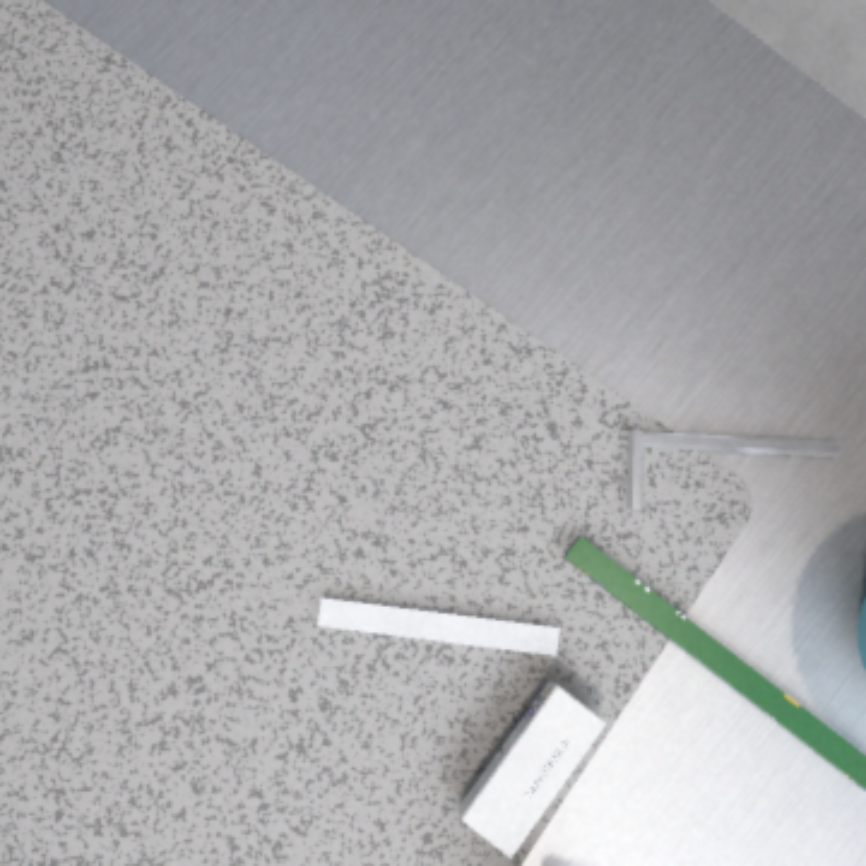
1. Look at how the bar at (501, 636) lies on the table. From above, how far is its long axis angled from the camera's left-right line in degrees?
7
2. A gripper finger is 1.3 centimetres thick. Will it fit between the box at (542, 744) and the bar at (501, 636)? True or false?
false
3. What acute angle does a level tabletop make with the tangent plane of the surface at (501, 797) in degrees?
0
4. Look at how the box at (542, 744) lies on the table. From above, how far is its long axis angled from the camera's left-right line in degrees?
53
